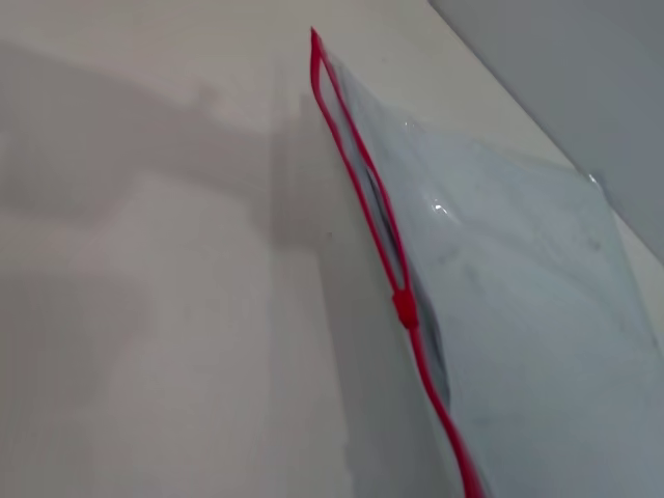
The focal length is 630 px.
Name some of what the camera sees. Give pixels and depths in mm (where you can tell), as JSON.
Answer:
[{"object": "bag", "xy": [519, 292], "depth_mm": 347}, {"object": "zipper", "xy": [358, 176], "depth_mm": 353}, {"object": "slider", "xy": [404, 307]}]

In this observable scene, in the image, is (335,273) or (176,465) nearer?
(176,465)

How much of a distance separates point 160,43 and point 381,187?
151 mm

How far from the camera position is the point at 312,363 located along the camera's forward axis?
27.1 cm

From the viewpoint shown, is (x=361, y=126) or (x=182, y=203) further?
(x=361, y=126)

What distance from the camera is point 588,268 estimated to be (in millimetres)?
383

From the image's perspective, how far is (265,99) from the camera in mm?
365

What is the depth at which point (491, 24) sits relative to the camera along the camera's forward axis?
0.469 meters

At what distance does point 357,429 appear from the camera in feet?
0.853

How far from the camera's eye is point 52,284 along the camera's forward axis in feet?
0.824

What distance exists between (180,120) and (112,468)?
0.182 m

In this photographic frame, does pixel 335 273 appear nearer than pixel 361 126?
Yes

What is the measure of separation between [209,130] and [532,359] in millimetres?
206

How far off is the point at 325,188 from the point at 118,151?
0.105m

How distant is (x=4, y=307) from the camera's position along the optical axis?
0.784 ft

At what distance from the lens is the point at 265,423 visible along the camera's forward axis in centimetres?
24.7

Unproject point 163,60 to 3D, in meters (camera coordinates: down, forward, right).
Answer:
(-0.106, 0.354, -0.098)

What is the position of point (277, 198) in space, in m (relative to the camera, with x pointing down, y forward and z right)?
(-0.027, 0.322, -0.032)
